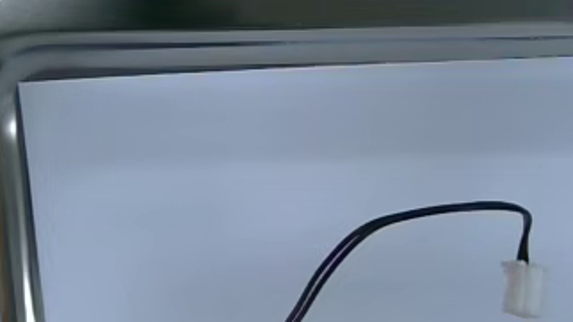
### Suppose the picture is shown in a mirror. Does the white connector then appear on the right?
No.

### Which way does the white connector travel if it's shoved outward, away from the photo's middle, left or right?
Right.

